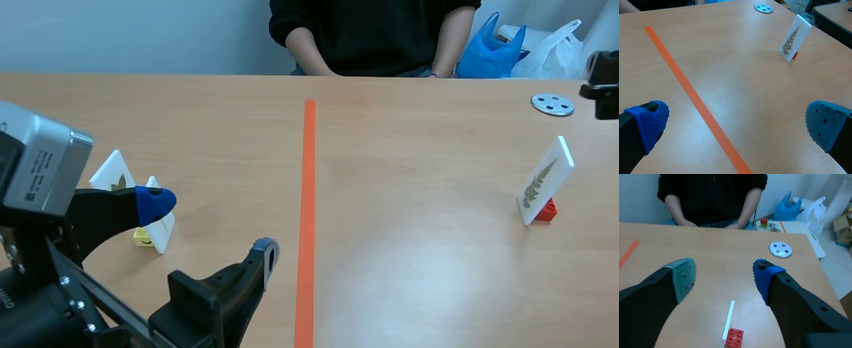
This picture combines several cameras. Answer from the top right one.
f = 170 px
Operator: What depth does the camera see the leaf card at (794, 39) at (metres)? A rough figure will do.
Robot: 0.44
